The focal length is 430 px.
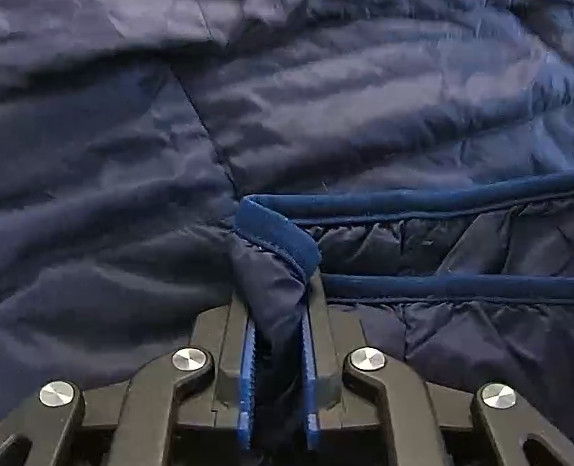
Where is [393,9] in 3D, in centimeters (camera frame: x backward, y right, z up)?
(-17.5, 5.1, 10.2)

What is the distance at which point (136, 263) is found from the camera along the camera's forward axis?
0.123 m

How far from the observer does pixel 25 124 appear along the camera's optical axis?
5.25 inches

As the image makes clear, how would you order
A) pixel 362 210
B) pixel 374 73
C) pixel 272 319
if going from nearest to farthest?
pixel 272 319 < pixel 362 210 < pixel 374 73

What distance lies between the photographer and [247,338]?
92 mm

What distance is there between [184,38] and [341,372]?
0.132 m

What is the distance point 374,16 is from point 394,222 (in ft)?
0.334

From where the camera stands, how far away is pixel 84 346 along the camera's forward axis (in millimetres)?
116

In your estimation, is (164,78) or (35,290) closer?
(35,290)

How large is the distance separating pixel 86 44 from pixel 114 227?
0.242ft

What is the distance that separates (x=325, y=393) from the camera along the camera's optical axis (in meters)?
0.077

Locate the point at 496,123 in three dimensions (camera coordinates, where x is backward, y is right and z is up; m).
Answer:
(-0.161, 0.089, 0.044)

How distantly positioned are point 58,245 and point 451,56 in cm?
17.8

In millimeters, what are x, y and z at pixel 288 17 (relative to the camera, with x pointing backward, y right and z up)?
(-160, 1, 88)

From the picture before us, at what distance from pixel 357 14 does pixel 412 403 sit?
162 mm

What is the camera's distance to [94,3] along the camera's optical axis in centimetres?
14.7

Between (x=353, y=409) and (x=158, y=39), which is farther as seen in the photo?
(x=158, y=39)

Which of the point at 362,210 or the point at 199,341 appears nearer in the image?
the point at 199,341

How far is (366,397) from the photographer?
0.250ft

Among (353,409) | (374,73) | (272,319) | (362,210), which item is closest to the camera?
(353,409)

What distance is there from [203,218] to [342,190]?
4.7 cm

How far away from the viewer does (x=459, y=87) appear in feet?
0.539

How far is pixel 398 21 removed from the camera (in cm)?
17.5
